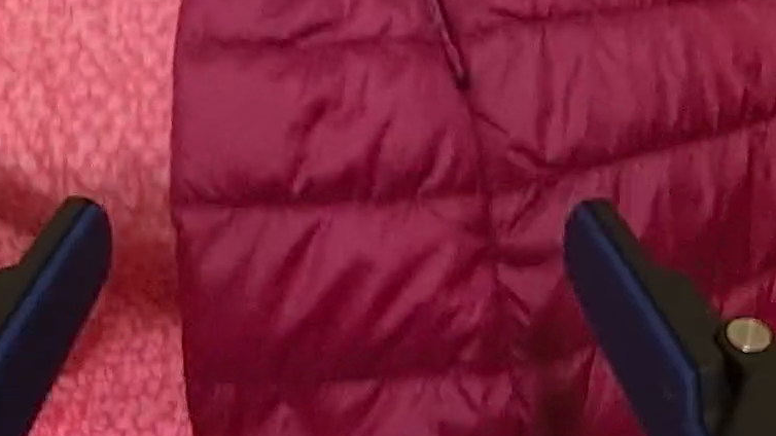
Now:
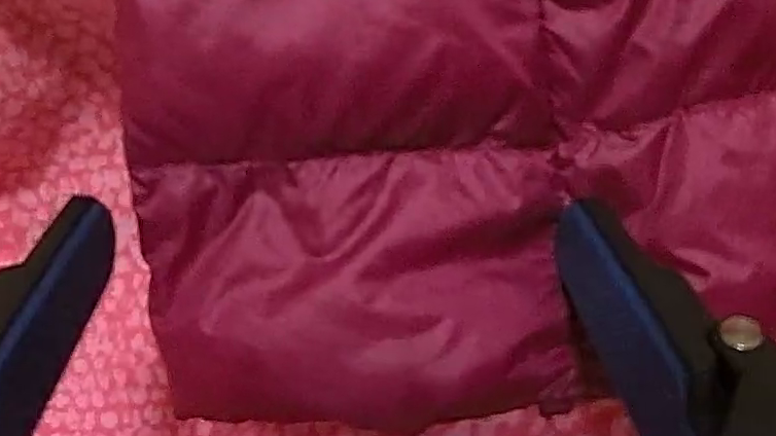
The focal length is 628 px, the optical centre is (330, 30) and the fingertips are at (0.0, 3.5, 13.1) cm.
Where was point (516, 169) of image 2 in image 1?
[476, 388]
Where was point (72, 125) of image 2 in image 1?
[110, 330]
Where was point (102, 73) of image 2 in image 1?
[139, 294]
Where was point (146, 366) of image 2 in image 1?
out of view
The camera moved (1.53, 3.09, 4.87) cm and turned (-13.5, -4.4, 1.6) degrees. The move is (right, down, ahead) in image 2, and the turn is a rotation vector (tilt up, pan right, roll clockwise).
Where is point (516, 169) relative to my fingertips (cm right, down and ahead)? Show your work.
Same point in image 1: (476, 388)
Lens distortion: too large to triangulate
Depth by eye ≈ 11.1 cm
Right of the camera ≈ 3.4 cm
Down from the camera ≈ 2.6 cm
From the fingertips = (right, down, depth) - fingertips = (3.4, 2.6, 11.1) - (0.0, 3.5, 13.1) = (3.4, -0.9, -2.0) cm
Between the fingers? maybe
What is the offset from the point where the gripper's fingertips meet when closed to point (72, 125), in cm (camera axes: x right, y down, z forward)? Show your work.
Same point in image 1: (110, 330)
Lens distortion: too large to triangulate
Depth by eye ≈ 17.1 cm
Right of the camera ≈ -7.5 cm
Down from the camera ≈ 2.8 cm
From the fingertips = (right, down, depth) - fingertips = (-7.5, 2.8, 17.1) - (0.0, 3.5, 13.1) = (-7.5, -0.7, 4.0) cm
Between the fingers? no
